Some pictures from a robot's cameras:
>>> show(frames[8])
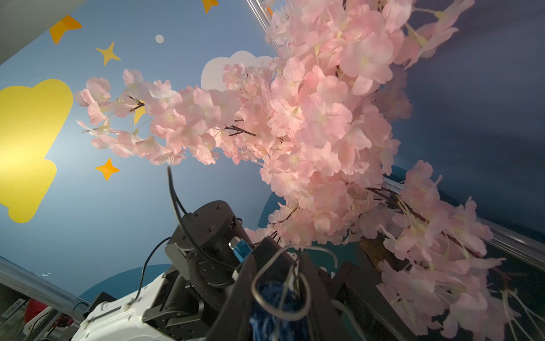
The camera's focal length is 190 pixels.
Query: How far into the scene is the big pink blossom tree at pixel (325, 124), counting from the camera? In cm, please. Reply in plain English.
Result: The big pink blossom tree at pixel (325, 124) lies at roughly 15.0 cm from the camera.
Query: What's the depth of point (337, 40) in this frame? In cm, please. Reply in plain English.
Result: The z-distance from the camera to point (337, 40) is 15.9 cm.
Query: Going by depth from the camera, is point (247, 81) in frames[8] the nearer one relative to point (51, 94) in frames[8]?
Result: yes
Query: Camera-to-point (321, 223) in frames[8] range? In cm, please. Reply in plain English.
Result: The camera is separated from point (321, 223) in frames[8] by 26.8 cm.
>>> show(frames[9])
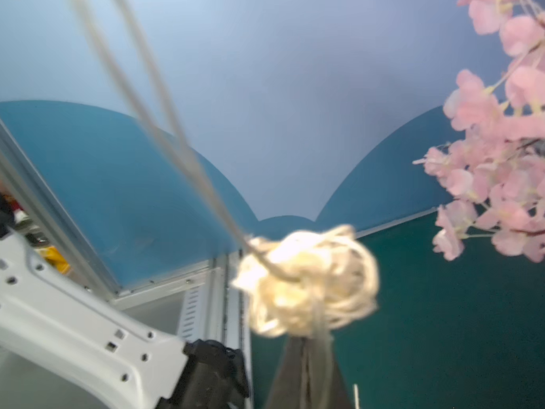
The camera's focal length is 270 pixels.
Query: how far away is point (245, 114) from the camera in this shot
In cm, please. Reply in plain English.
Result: Point (245, 114) has a depth from the camera of 49.1 cm.
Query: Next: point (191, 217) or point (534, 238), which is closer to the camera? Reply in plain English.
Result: Of point (191, 217) and point (534, 238), the shallower in depth is point (534, 238).
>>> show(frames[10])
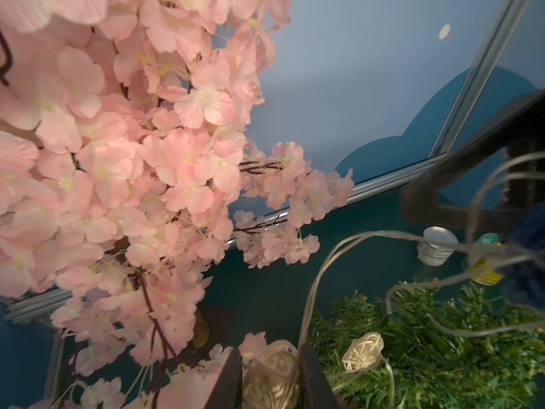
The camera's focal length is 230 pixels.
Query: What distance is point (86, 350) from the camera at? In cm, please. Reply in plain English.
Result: The camera is separated from point (86, 350) by 24.0 cm.
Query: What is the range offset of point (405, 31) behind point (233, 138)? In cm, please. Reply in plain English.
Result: The depth of point (405, 31) exceeds that of point (233, 138) by 33.9 cm.
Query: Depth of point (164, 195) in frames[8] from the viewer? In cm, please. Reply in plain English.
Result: In camera coordinates, point (164, 195) in frames[8] has a depth of 66.0 cm.
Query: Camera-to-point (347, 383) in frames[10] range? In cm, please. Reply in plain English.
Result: Point (347, 383) in frames[10] has a depth from the camera of 18.3 cm.
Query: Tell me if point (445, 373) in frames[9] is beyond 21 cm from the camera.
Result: yes
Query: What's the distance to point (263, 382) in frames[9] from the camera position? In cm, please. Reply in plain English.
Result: Along the camera's viewing axis, point (263, 382) in frames[9] is 41.4 cm out.
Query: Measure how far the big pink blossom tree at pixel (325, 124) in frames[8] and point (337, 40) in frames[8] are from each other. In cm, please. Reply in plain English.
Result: A string stretched from the big pink blossom tree at pixel (325, 124) in frames[8] to point (337, 40) in frames[8] would measure 6.9 cm.
